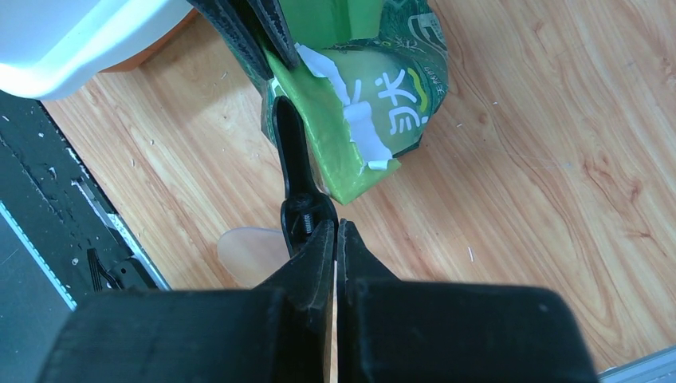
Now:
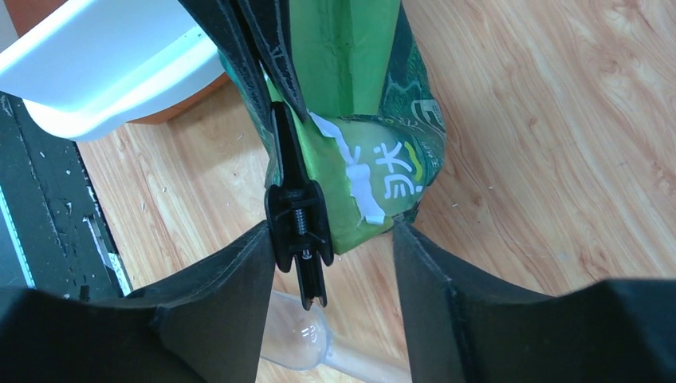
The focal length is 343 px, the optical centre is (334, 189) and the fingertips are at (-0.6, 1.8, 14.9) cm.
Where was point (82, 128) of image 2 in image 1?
[48, 85]
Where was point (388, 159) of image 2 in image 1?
[391, 90]
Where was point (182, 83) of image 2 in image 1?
[151, 21]
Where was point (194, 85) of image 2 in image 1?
[165, 23]
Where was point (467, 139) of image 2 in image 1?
[470, 53]
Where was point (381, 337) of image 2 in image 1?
[394, 261]
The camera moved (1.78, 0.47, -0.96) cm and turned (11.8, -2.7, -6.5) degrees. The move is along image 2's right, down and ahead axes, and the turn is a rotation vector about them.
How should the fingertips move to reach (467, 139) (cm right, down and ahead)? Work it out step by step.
Same point in image 1: (470, 53)
Lens distortion: small
Without the rotation = (470, 53) rotated by (-11.8, 2.7, 6.5) degrees = (492, 144)
Shift in x = 492 - 467 = 25 px
Pixels from centre = 492 - 334 = 158 px
Depth = (focal length · move right - pixels from centre · move ahead) / shift = (343 · 1.78 - 158 · (-0.96)) / 25 = (610.54 - (-151.68)) / 25 = 762.22 / 25 = 30.5 cm
Right of the camera = (x - centre x) · depth / focal length = (467 - 334) · 30.5 / 343 = 11.8 cm
Down from the camera = (y - centre y) · depth / focal length = (139 - 189) · 30.5 / 343 = -4.4 cm
From the fingertips = (right, down, depth) - fingertips = (11.8, -4.4, 30.5) - (-0.6, 1.8, 14.9) = (12.4, -6.2, 15.6) cm
Between the fingers? no
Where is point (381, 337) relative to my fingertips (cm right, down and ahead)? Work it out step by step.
Same point in image 1: (394, 261)
Lens distortion: small
Without the rotation = (394, 261) rotated by (-11.8, 2.7, 6.5) degrees = (402, 348)
Shift in x = 402 - 381 = 21 px
Pixels from centre = 402 - 334 = 68 px
Depth = (focal length · move right - pixels from centre · move ahead) / shift = (343 · 1.78 - 68 · (-0.96)) / 21 = (610.54 - (-65.28)) / 21 = 675.82 / 21 = 32.2 cm
Right of the camera = (x - centre x) · depth / focal length = (381 - 334) · 32.2 / 343 = 4.4 cm
Down from the camera = (y - centre y) · depth / focal length = (337 - 189) · 32.2 / 343 = 13.9 cm
From the fingertips = (right, down, depth) - fingertips = (4.4, 13.9, 32.2) - (-0.6, 1.8, 14.9) = (5.0, 12.1, 17.3) cm
Between the fingers? no
